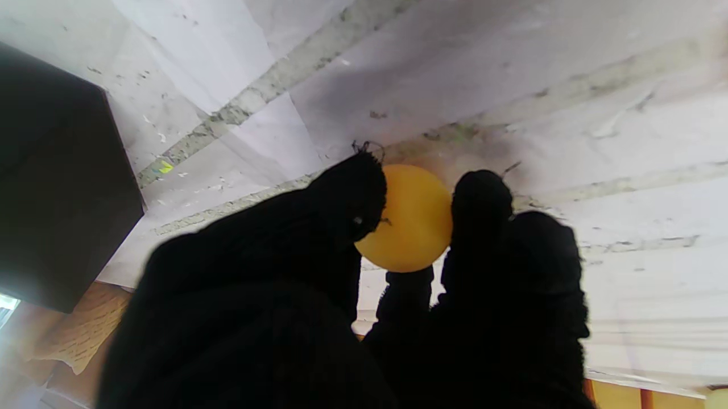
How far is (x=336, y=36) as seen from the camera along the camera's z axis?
8.7 centimetres

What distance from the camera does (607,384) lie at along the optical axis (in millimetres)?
368

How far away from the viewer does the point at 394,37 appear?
83 millimetres

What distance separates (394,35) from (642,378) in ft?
1.32

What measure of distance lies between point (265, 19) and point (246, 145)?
0.196 ft

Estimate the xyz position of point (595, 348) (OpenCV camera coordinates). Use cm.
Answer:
(19.4, 11.7, 25.5)

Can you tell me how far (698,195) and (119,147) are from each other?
243 mm

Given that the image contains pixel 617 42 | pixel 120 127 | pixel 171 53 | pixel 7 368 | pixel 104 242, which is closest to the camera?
pixel 617 42

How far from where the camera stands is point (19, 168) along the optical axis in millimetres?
104

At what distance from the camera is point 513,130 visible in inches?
3.91

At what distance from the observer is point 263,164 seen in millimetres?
145

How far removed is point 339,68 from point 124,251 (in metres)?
0.37

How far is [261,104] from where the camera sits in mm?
114

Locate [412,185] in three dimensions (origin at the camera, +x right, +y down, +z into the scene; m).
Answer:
(0.018, -0.008, 0.108)

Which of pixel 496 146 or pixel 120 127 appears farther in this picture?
pixel 120 127

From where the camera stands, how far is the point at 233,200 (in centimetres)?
18.2

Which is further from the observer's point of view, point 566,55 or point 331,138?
point 331,138

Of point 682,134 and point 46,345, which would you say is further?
point 46,345

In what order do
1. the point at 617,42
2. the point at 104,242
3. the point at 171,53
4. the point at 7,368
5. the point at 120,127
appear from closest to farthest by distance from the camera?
1. the point at 617,42
2. the point at 171,53
3. the point at 120,127
4. the point at 104,242
5. the point at 7,368

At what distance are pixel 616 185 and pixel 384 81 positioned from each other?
8.9cm

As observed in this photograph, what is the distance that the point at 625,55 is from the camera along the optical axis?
0.07 m

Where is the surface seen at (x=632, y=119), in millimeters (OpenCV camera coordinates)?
(77, -25, 87)

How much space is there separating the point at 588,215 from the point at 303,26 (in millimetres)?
125
